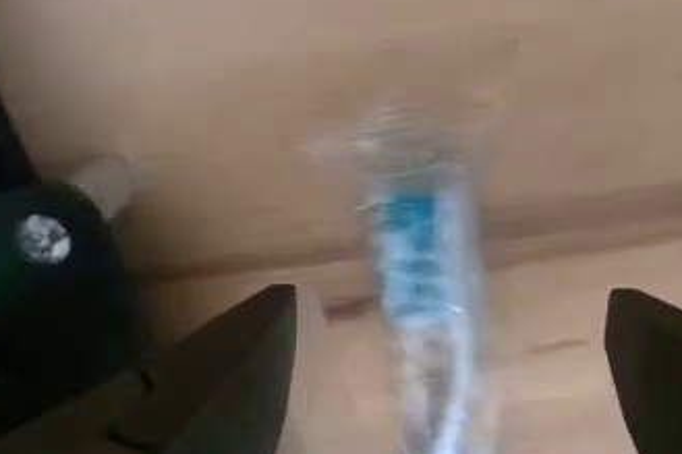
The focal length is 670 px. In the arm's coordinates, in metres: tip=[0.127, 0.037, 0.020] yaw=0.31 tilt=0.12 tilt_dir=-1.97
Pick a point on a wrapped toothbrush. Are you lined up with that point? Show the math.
Wrapped toothbrush: pixel (417, 297)
Spot straight below the gripper: (463, 209)
Offset right in the image ≈ -0.009 m
Offset up in the image ≈ -0.022 m
Image right, in the arm's axes = (cos(yaw), sin(yaw)) = (cos(0.31), sin(0.31)) = (0.952, 0.305)
Image up, in the arm's axes = (-sin(yaw), cos(yaw)) = (-0.305, 0.952)
Move = offset right · image right + offset up · image up = -0.009 · (0.952, 0.305) + (-0.022) · (-0.305, 0.952) = (-0.002, -0.024) m
Target = tip + move = (0.127, 0.037) + (-0.002, -0.024) = (0.125, 0.013) m
Length of the move = √((-0.002)² + (-0.024)²) = 0.024 m
Lined up (within 0.02 m)? 0.024 ≥ 0.02, so no
